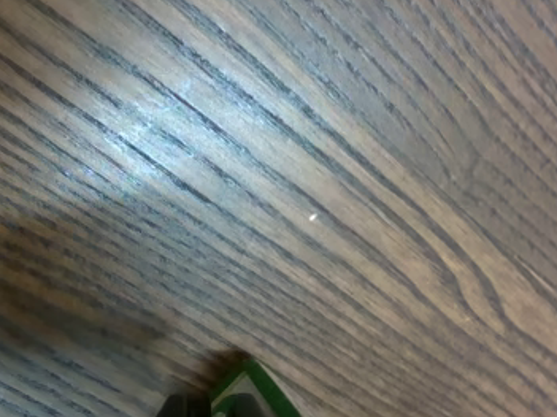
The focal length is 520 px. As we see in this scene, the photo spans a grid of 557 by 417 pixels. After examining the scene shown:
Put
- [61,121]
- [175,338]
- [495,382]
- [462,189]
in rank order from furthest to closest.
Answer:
[495,382] → [462,189] → [175,338] → [61,121]

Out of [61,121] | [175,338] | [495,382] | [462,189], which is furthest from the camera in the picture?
[495,382]

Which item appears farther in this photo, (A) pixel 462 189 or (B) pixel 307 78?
(A) pixel 462 189

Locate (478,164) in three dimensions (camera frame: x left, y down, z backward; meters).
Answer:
(-0.049, -0.011, -0.136)

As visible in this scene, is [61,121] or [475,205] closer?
[61,121]

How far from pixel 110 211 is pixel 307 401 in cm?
7.1

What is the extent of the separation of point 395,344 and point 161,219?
73 mm

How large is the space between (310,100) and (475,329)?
0.08 metres

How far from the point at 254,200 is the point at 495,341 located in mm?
89

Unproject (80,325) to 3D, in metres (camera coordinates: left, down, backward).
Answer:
(0.041, 0.024, -0.101)

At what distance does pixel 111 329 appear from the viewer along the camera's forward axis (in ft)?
0.34

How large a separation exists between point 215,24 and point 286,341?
73mm

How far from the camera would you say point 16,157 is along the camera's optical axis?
89 millimetres

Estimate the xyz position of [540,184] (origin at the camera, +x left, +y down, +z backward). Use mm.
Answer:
(-68, -6, -147)

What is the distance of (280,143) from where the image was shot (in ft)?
0.37

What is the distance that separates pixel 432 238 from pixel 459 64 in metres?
0.04

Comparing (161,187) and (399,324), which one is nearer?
(161,187)

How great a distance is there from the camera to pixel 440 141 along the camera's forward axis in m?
0.13

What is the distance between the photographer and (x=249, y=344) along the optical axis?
0.394 feet

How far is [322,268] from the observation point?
0.12m

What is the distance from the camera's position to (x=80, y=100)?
0.09 meters

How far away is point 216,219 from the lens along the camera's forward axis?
10.9cm

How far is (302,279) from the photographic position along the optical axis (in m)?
0.12
